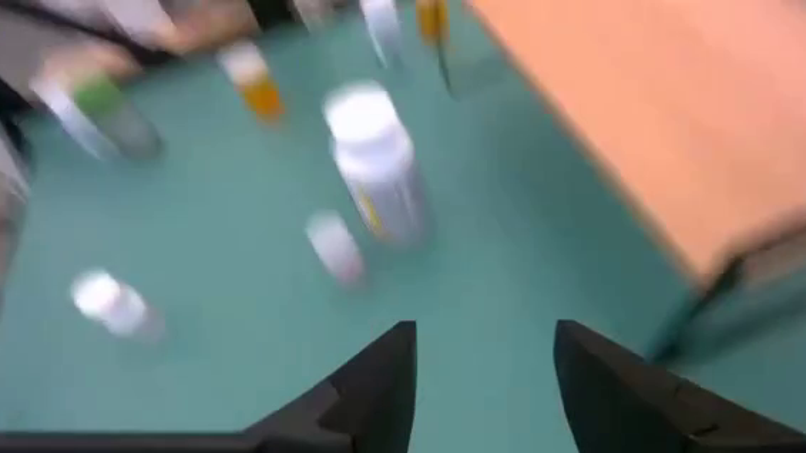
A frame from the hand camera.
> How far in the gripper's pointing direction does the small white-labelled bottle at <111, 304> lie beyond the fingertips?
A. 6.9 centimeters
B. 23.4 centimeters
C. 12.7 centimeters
B
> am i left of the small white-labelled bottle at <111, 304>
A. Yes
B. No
B
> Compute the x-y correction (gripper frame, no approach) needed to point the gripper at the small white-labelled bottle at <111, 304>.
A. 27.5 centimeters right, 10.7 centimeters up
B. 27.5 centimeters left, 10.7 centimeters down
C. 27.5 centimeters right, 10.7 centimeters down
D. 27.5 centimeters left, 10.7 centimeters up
B
